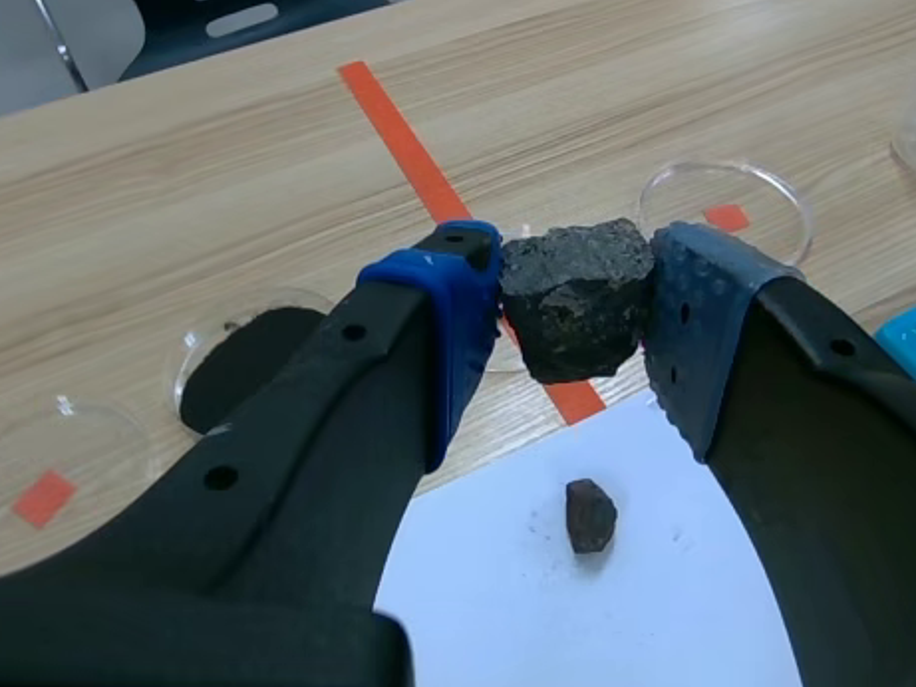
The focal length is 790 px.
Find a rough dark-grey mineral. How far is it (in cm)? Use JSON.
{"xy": [573, 280], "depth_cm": 12.8}
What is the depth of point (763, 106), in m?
0.500
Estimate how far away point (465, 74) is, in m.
0.538
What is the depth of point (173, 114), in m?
0.522
